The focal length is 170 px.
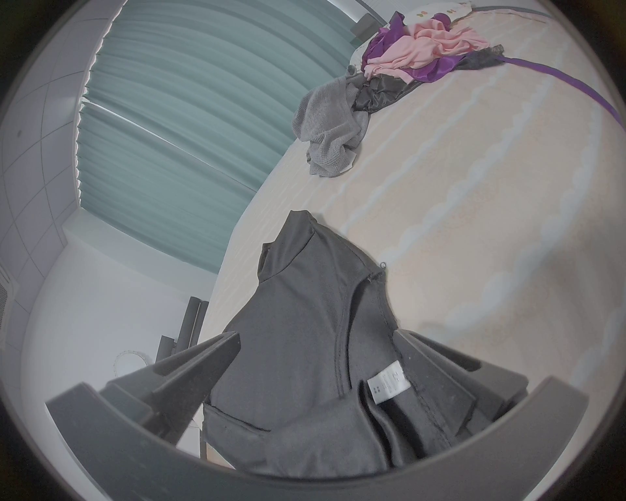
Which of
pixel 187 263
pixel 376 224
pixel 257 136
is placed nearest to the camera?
pixel 376 224

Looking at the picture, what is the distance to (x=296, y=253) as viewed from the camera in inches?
10.06

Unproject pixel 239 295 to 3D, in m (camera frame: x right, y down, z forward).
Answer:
(-0.203, 0.125, 0.438)

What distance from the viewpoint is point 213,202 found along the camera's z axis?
1675 mm

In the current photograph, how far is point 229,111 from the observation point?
106.3cm

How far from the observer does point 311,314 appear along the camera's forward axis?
0.590 ft

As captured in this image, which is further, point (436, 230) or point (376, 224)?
point (376, 224)

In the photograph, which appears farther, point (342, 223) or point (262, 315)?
point (262, 315)

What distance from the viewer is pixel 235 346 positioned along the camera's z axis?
0.086 meters

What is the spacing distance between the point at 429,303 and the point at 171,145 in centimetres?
205.7

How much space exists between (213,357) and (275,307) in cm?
18.7

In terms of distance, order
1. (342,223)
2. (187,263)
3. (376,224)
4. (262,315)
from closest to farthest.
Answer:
(376,224) < (342,223) < (262,315) < (187,263)

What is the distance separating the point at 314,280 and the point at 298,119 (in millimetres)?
328

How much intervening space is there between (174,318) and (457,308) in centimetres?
267.3

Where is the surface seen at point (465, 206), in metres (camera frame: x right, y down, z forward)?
(0.120, -0.035, 0.102)

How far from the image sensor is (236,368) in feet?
0.901

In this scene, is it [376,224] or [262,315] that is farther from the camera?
[262,315]

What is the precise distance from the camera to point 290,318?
0.684ft

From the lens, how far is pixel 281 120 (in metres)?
1.186

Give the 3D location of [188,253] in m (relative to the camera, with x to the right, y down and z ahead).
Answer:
(-1.865, 0.051, 2.192)

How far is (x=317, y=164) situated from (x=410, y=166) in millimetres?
164

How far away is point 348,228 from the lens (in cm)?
20.6

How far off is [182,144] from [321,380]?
6.414 feet
